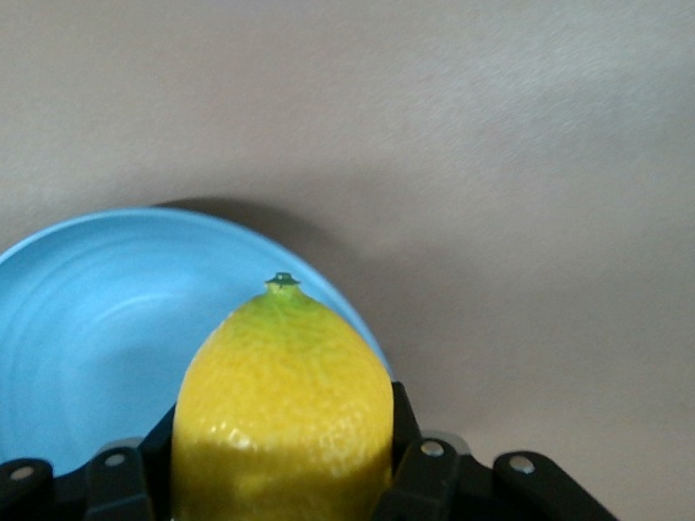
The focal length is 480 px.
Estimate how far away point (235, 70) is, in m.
0.192
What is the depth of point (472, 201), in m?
0.193
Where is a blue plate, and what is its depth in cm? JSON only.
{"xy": [65, 349], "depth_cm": 20.3}
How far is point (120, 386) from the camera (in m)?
0.207
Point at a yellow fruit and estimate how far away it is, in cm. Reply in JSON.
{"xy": [282, 425], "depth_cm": 10.2}
